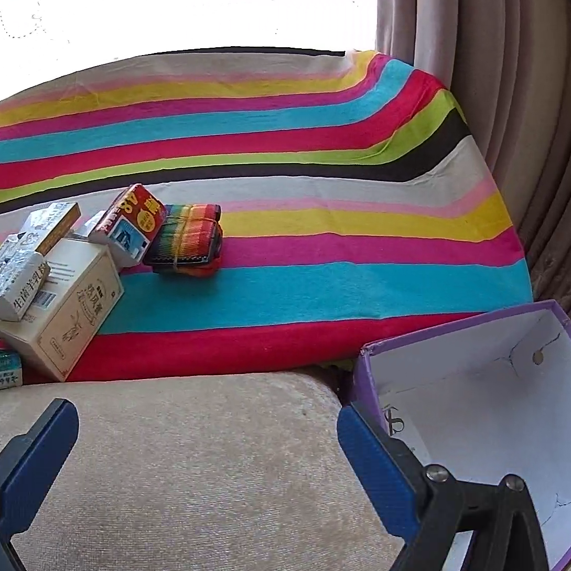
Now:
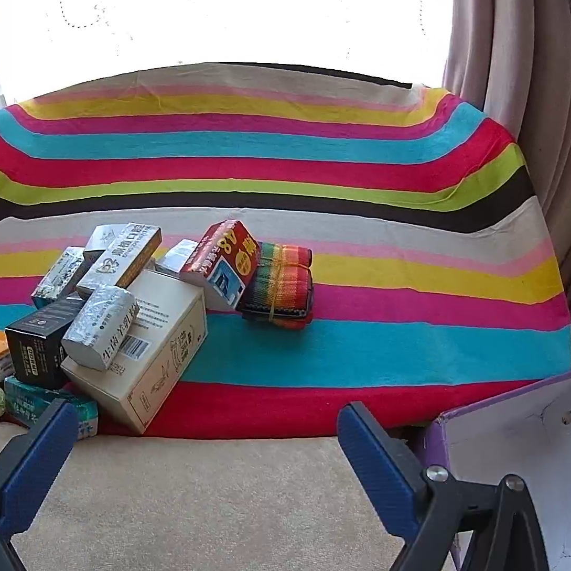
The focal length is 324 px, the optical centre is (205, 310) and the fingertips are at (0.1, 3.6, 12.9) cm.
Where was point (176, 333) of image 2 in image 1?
[82, 285]
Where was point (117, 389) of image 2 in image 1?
[27, 334]
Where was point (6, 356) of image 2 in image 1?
out of view
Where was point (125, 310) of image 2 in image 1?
[33, 267]
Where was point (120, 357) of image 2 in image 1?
[33, 308]
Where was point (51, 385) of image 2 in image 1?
out of view
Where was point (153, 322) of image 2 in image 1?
[62, 277]
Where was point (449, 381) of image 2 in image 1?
[374, 315]
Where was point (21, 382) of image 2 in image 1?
out of view
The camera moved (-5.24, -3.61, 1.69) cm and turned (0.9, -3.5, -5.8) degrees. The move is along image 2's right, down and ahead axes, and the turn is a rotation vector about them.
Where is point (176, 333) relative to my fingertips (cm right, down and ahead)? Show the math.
Match in image 1: (82, 285)
Lens distortion: too large to triangulate
Estimated depth ≈ 20.2 cm
Right of the camera = (x - centre x) · depth / focal length = (176 - 205) · 20.2 / 324 = -1.8 cm
Down from the camera = (y - centre y) · depth / focal length = (333 - 310) · 20.2 / 324 = 1.4 cm
Offset = (right, down, depth) - fingertips = (-1.8, 1.4, 20.2) - (0.1, 3.6, 12.9) = (-1.9, -2.2, 7.3) cm
Between the fingers? no
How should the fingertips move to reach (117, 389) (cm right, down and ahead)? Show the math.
Match in image 1: (27, 334)
Lens distortion: too large to triangulate
Estimated depth ≈ 16.8 cm
Right of the camera ≈ -4.8 cm
Down from the camera ≈ 4.3 cm
Offset = (right, down, depth) - fingertips = (-4.8, 4.3, 16.8) - (0.1, 3.6, 12.9) = (-4.9, 0.7, 3.9) cm
Between the fingers? no
